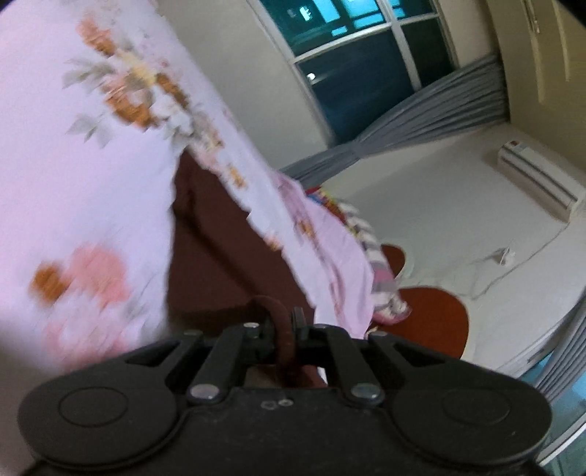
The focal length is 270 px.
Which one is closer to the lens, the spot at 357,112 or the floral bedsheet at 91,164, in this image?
the floral bedsheet at 91,164

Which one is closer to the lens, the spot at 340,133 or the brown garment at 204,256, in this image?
the brown garment at 204,256

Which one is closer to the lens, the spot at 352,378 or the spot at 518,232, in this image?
the spot at 352,378

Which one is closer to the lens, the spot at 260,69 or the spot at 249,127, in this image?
the spot at 260,69

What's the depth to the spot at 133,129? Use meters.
approximately 0.30 m

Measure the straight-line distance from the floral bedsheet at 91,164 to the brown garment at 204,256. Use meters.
approximately 0.18 m

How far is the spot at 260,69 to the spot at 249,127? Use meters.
approximately 0.44 m

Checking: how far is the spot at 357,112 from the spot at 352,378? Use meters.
approximately 2.21 m

